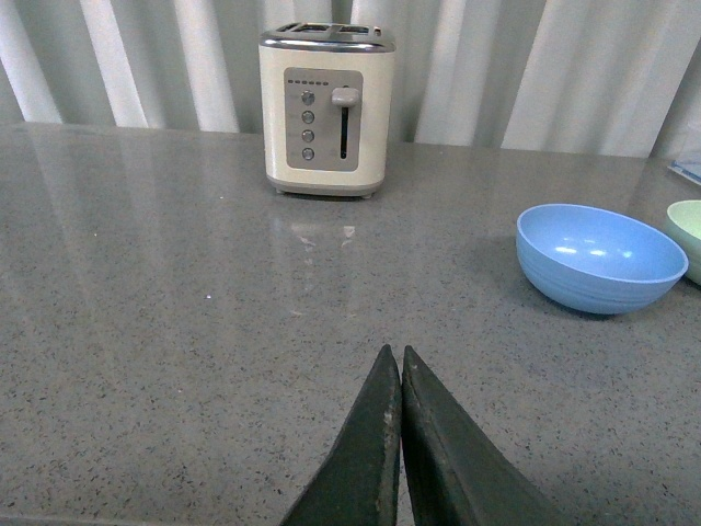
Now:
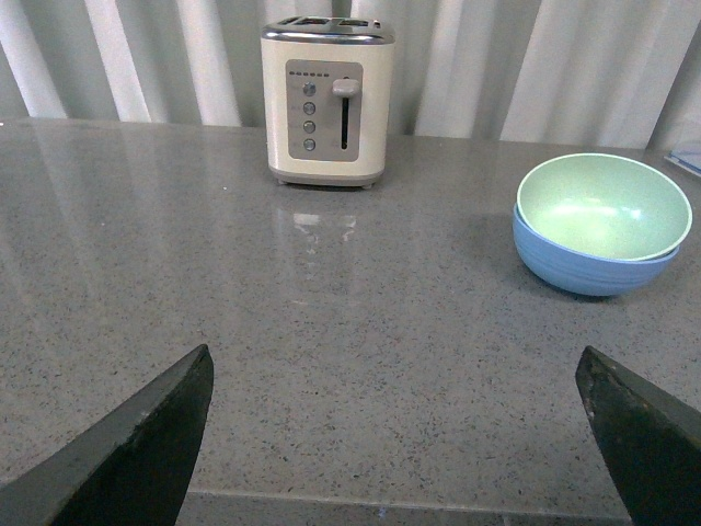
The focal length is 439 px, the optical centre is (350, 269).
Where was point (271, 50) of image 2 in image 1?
[269, 58]
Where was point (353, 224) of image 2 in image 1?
[352, 235]
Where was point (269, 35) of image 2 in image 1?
[268, 42]
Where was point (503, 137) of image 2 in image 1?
[504, 145]
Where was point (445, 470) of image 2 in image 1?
hidden
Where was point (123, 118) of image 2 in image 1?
[119, 124]
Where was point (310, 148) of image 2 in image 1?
[309, 157]
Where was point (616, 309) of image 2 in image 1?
[622, 328]
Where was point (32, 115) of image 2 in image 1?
[27, 120]
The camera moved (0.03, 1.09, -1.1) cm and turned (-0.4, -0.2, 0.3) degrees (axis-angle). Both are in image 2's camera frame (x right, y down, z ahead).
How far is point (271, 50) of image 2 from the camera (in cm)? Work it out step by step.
Same point in image 1: (269, 58)
Lens distortion: small
With the camera's turn undone = (269, 58) rotated by (0.4, 0.2, -0.3) degrees = (269, 55)
Parallax in y = 55 - 50 = 5 px, too small to triangulate
Depth by eye: about 46.4 cm
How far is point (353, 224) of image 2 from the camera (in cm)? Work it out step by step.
Same point in image 1: (352, 235)
Lens distortion: small
With the camera's turn undone = (352, 235) rotated by (0.4, 0.2, -0.3) degrees = (353, 232)
Parallax in y = 232 - 224 = 8 px, too small to triangulate
Depth by eye: about 48.6 cm
